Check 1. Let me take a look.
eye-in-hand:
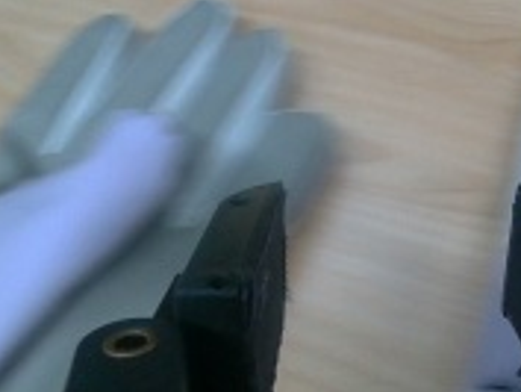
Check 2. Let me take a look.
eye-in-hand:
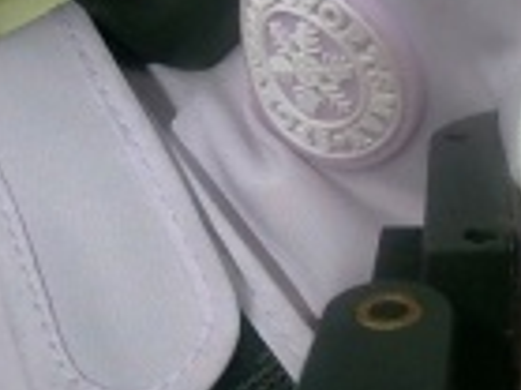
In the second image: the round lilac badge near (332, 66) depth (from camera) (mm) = 96
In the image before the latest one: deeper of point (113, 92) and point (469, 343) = point (113, 92)
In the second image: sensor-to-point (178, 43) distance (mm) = 118
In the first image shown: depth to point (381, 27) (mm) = 254
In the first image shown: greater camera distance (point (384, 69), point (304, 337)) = point (384, 69)
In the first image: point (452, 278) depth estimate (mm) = 198
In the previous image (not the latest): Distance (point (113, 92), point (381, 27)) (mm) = 107
